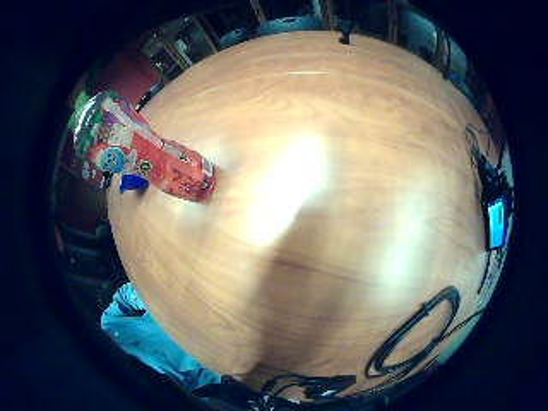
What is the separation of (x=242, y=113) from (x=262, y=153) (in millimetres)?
88

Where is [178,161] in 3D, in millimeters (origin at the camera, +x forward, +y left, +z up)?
(100, 93, 34)

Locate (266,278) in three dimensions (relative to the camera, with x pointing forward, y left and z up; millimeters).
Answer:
(103, 11, -72)

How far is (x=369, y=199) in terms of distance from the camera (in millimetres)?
92

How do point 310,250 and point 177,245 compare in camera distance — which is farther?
point 177,245

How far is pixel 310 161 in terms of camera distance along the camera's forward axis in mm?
114

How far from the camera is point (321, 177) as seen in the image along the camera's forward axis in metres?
0.108

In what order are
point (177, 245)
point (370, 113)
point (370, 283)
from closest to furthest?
point (370, 283)
point (370, 113)
point (177, 245)

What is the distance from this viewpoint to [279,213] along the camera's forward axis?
11.3cm

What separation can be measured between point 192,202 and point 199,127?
0.143m

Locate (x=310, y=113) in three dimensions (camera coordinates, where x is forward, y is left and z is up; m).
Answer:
(0.126, -0.037, 0.094)

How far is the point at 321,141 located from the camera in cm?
11.5

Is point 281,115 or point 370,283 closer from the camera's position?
point 370,283

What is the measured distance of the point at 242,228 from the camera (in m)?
0.121

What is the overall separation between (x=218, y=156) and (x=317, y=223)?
14.3 cm

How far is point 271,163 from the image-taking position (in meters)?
0.126

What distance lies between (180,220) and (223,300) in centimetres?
12.0

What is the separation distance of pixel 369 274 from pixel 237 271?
119 millimetres

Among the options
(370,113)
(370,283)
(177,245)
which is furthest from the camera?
(177,245)

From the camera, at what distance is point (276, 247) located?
0.351 feet

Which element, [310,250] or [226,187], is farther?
[226,187]

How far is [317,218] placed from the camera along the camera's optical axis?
0.102m

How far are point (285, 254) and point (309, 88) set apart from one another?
20.4 centimetres
